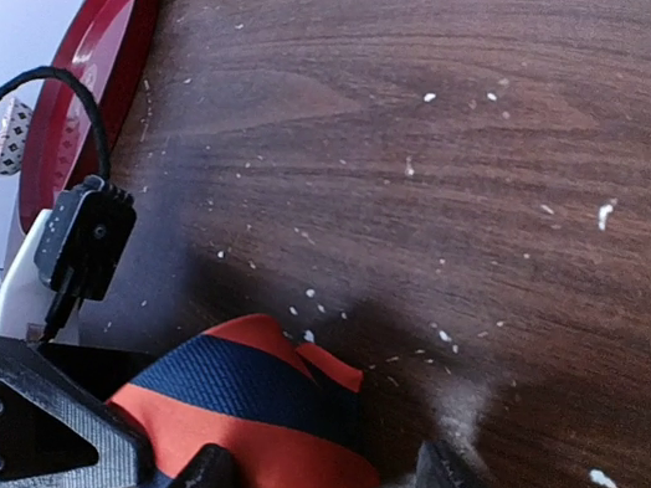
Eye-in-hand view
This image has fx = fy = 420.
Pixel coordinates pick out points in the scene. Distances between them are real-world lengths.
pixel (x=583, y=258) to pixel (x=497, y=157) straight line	3.8cm
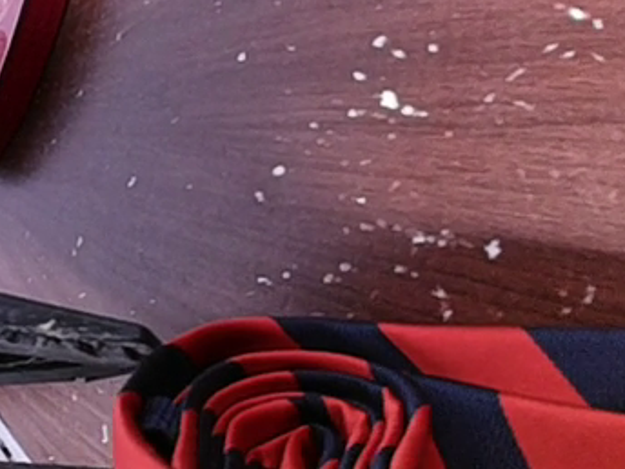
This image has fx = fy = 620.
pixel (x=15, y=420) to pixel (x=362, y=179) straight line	26.7cm
